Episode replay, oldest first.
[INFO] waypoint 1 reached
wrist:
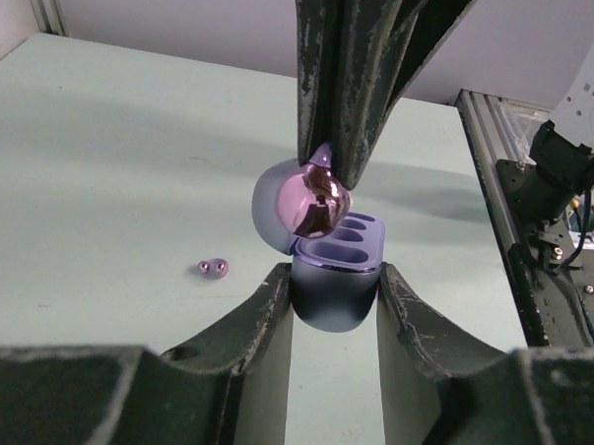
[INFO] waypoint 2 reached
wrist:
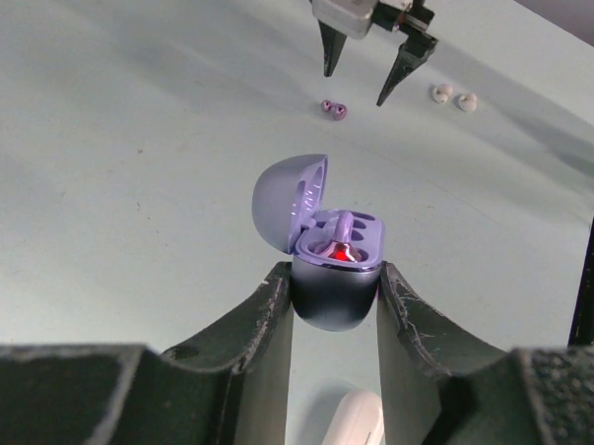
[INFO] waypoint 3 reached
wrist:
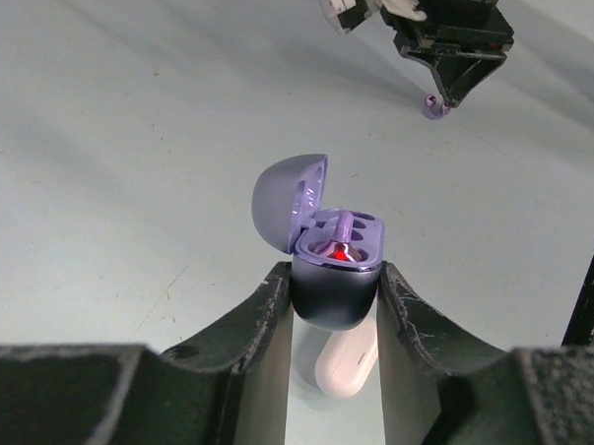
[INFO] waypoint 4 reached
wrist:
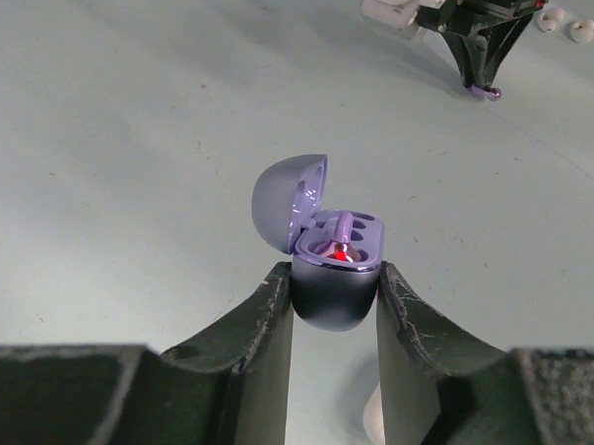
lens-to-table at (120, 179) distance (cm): 37
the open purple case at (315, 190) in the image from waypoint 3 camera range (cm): 13
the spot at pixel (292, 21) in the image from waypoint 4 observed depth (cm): 41
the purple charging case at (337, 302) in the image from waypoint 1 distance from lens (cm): 11
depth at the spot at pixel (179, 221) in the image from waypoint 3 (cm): 37
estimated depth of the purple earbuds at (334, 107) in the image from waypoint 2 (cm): 48
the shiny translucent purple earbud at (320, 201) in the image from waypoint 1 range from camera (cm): 11
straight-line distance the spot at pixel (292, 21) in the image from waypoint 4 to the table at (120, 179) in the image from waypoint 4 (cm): 22
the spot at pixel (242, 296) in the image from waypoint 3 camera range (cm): 35
